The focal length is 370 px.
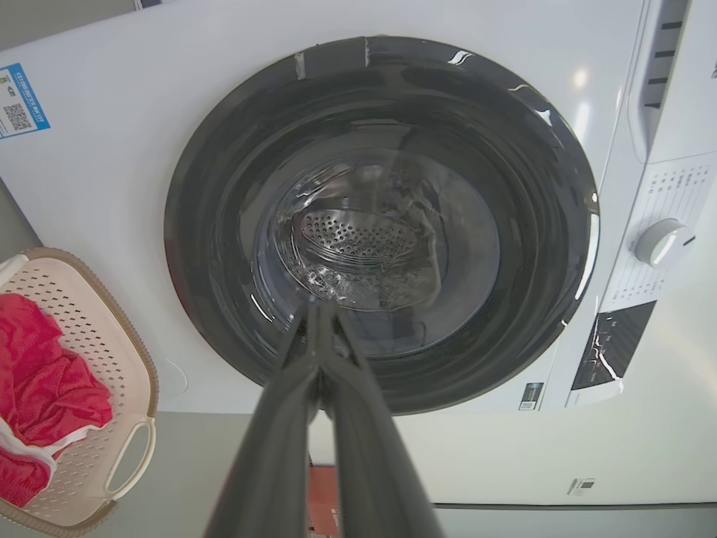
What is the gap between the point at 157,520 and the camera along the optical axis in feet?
2.256

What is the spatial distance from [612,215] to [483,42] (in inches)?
9.87

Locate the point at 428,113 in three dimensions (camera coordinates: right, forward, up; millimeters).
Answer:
(66, 375, 152)

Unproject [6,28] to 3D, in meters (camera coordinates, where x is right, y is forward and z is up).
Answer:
(-0.370, 0.349, 0.256)

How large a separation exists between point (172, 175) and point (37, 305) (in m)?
0.257

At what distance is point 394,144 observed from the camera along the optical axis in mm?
395

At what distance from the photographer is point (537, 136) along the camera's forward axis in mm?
386

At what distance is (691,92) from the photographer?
40.7 centimetres

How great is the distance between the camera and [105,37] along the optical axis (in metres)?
0.343

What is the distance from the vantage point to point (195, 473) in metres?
0.822

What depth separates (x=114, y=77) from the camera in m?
0.360

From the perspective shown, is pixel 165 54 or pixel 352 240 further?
pixel 352 240

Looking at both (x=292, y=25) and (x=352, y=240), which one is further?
(x=352, y=240)

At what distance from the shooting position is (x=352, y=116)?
37.9 centimetres

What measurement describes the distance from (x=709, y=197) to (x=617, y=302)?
161 millimetres

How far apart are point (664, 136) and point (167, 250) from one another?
579mm

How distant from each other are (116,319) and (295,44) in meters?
0.407

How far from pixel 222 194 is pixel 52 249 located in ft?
0.646

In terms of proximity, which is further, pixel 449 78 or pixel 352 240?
pixel 352 240

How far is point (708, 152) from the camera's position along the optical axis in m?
0.443

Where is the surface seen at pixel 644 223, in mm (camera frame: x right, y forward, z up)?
(339, 469, 54)
